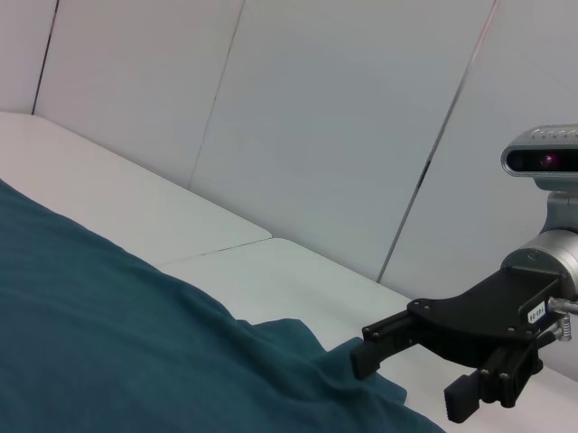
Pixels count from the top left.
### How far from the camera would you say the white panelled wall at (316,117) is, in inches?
35.1 inches

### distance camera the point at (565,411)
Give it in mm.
638 millimetres

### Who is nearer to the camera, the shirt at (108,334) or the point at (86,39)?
the shirt at (108,334)

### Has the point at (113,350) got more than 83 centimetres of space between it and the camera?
no

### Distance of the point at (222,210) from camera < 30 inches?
no

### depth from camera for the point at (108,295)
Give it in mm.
521 millimetres

